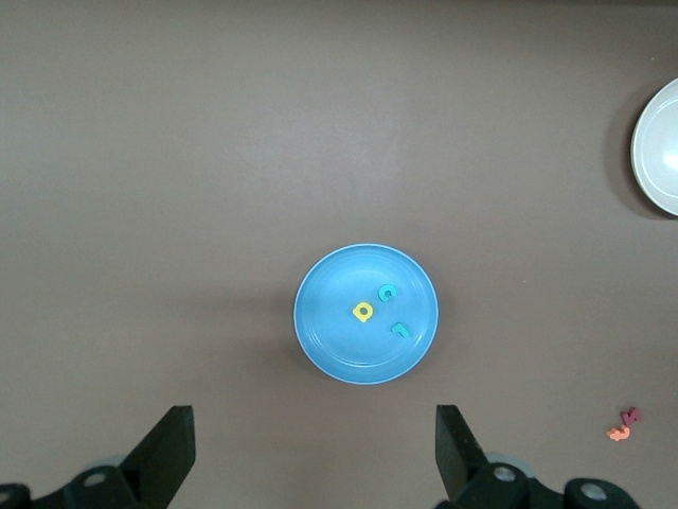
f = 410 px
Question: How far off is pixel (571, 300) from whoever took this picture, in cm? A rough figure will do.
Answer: approximately 60 centimetres

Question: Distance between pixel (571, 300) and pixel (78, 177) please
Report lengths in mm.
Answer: approximately 716 millimetres

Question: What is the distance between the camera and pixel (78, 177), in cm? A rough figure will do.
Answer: approximately 56 centimetres

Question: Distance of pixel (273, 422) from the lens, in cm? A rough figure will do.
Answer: approximately 60 centimetres

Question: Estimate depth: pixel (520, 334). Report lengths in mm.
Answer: approximately 599 millimetres

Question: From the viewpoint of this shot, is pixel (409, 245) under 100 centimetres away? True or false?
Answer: true

